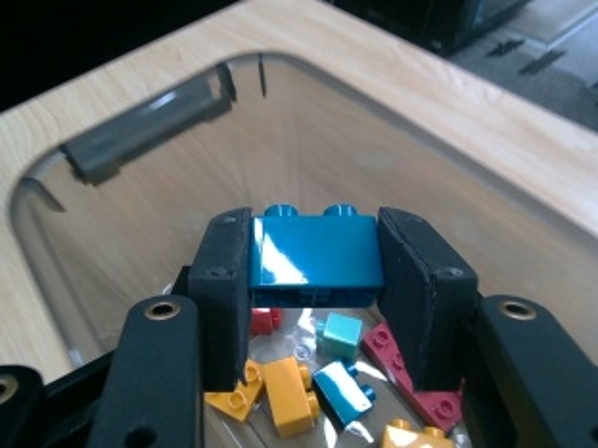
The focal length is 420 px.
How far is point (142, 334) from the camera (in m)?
0.063
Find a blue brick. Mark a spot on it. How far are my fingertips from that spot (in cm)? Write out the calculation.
Where the fingertips would meet: pixel (313, 242), depth: about 11.2 cm
Blue brick: pixel (315, 257), depth: about 9.6 cm
Forward = object depth - fingertip depth = 9.6 - 11.2 = -1.6 cm
Right of the fingertips: about -0.1 cm
Down from the fingertips: about 0.3 cm
Total distance = sqrt(forward^2 + right^2 + down^2) = sqrt((-1.6)^2 + (-0.1)^2 + 0.3^2) = 1.6 cm
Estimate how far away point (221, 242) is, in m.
0.085
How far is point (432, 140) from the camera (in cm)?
18.7
